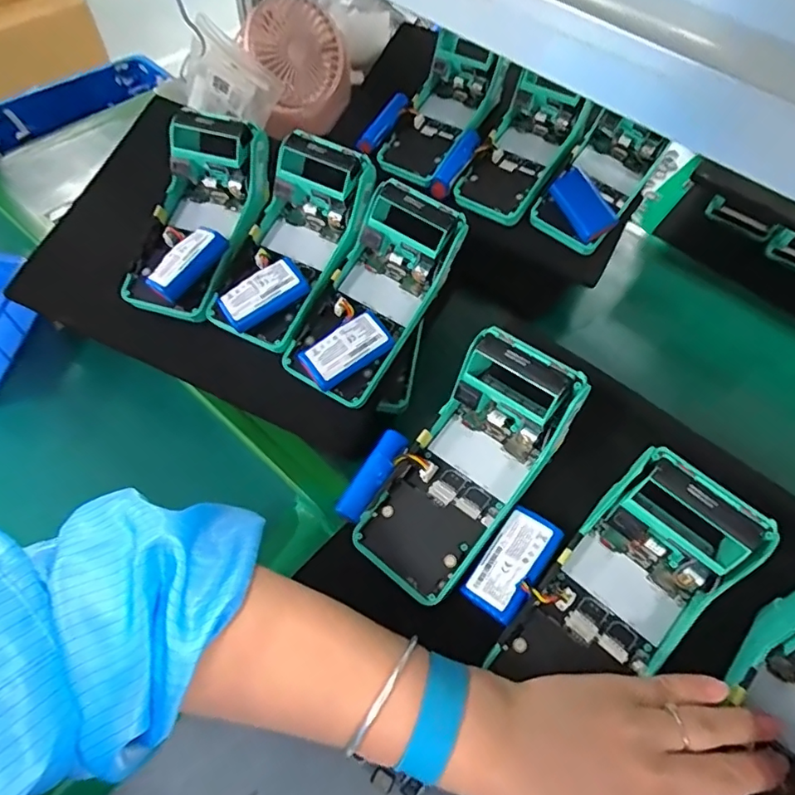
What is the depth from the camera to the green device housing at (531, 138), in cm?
54.2
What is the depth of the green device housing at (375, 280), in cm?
42.0
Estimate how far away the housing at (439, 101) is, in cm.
58.1
